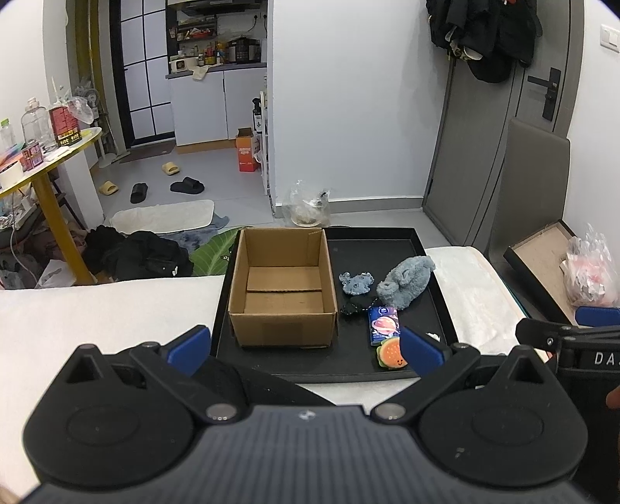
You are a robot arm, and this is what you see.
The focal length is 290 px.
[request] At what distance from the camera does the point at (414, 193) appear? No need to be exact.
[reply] Around 1.6 m.
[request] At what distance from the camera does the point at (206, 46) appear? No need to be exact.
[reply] Around 1.9 m.
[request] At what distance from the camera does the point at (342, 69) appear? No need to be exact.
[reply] Around 1.1 m.
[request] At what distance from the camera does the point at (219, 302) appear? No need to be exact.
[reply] Around 0.5 m.
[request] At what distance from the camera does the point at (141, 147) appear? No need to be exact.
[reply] Around 2.4 m.
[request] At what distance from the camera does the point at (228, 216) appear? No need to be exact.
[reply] Around 1.5 m.
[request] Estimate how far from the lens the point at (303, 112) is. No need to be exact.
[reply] Around 1.2 m.
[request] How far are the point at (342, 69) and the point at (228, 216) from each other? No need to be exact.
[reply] Around 0.9 m.
